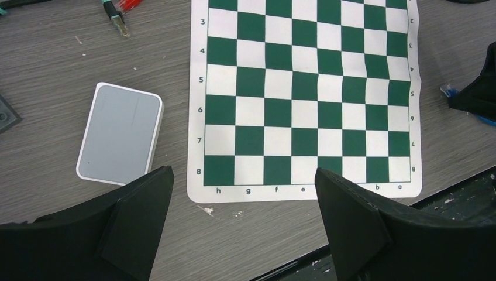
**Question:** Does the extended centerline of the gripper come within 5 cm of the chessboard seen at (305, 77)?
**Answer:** Nope

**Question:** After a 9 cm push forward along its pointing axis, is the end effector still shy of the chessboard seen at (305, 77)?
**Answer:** Yep

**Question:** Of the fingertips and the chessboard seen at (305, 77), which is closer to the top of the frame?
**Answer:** The chessboard seen at (305, 77)

